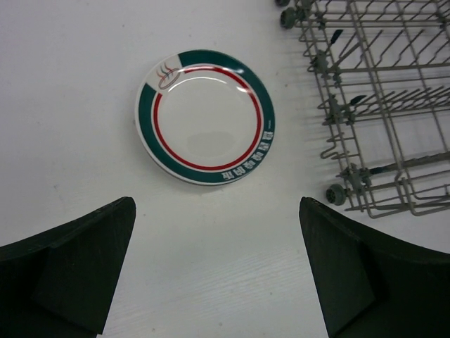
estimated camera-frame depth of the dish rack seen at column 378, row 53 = 55.1 centimetres
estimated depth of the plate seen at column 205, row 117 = 41.8 centimetres
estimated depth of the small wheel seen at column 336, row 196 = 43.0 centimetres
